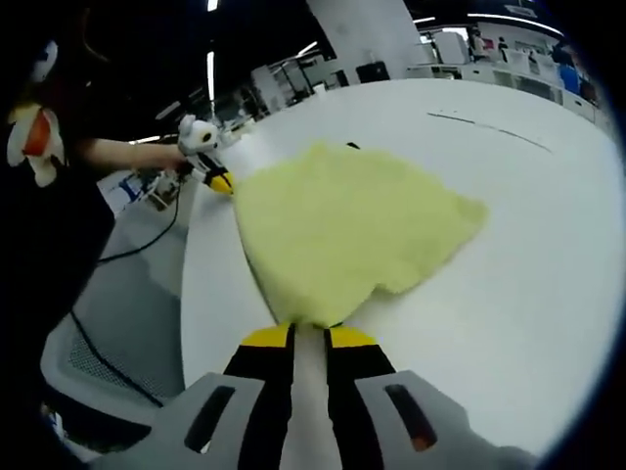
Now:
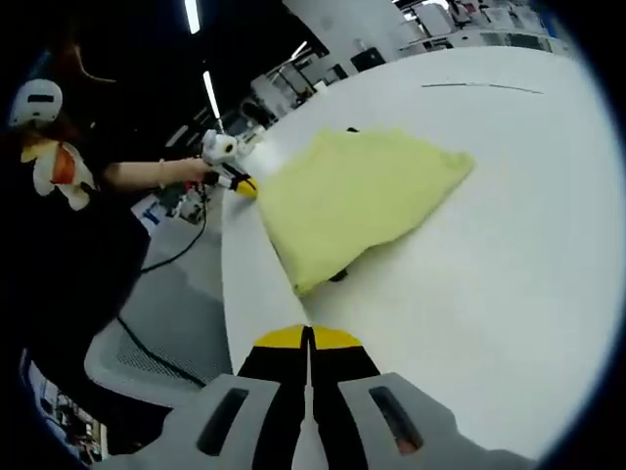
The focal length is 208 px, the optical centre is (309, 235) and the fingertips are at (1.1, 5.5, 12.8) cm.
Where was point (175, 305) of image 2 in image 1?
[132, 304]
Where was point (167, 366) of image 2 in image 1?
[120, 376]
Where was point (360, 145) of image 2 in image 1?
[360, 164]
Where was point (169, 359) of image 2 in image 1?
[122, 369]
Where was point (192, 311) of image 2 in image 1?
[151, 312]
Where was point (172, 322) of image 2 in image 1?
[128, 324]
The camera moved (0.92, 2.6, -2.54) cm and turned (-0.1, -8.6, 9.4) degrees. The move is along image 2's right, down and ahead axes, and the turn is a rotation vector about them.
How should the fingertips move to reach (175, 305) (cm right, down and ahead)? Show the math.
Same point in image 1: (132, 304)
Lens distortion: too large to triangulate
Depth by eye ≈ 25.5 cm
Right of the camera ≈ -20.3 cm
Down from the camera ≈ 10.6 cm
From the fingertips = (right, down, depth) − fingertips = (-20.3, 10.6, 25.5) − (1.1, 5.5, 12.8) = (-21.4, 5.1, 12.7) cm
Would the fingertips close on that exact spot? no
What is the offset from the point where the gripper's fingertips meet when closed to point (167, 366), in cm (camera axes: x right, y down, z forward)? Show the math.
Same point in image 1: (120, 376)
Lens distortion: too large to triangulate
Depth by eye ≈ 15.4 cm
Right of the camera ≈ -15.6 cm
Down from the camera ≈ 14.5 cm
From the fingertips = (right, down, depth) − fingertips = (-15.6, 14.5, 15.4) − (1.1, 5.5, 12.8) = (-16.7, 9.0, 2.6) cm
Would the fingertips close on that exact spot? no
